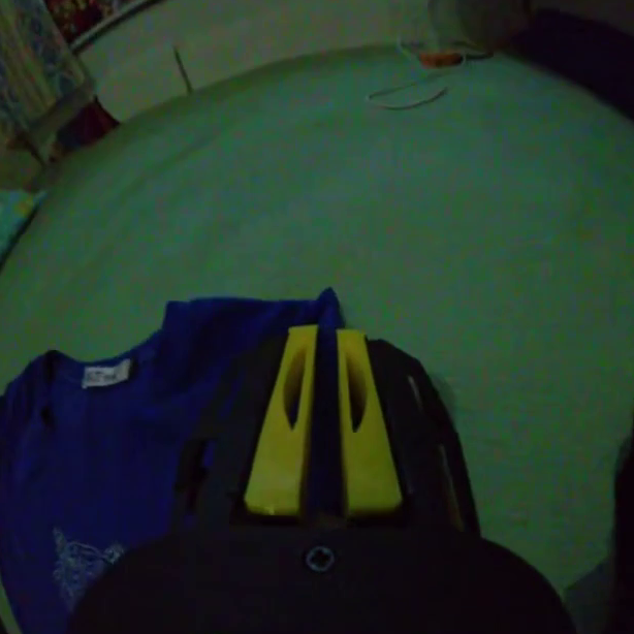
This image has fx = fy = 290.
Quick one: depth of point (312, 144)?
68.2 cm.
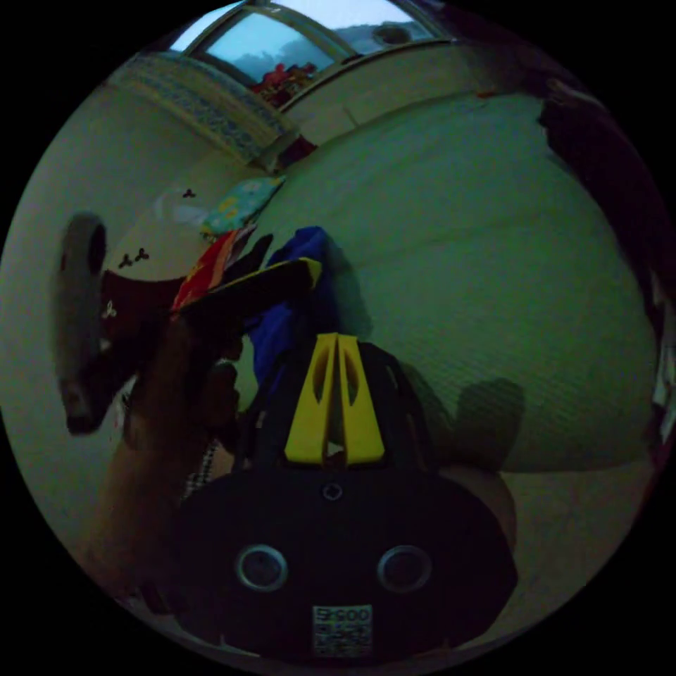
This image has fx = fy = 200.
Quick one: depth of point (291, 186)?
152.4 cm.
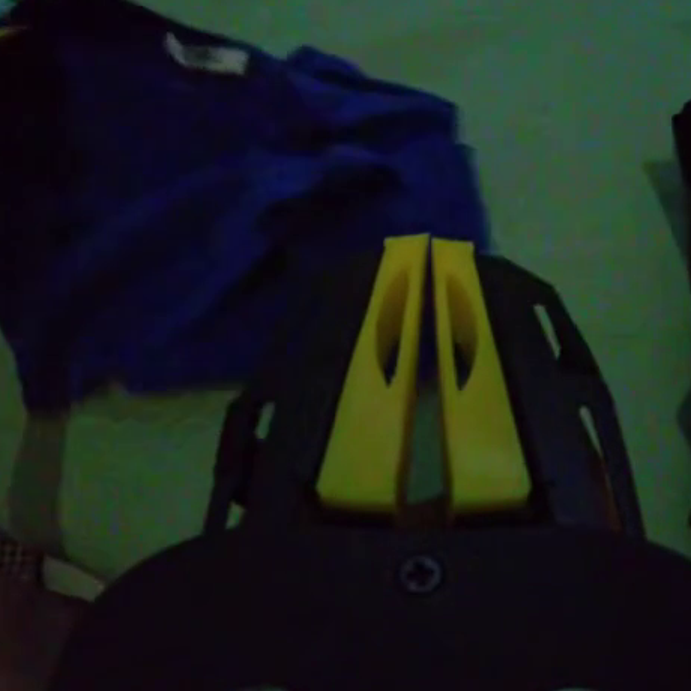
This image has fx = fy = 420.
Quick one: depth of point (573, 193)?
52.5 cm.
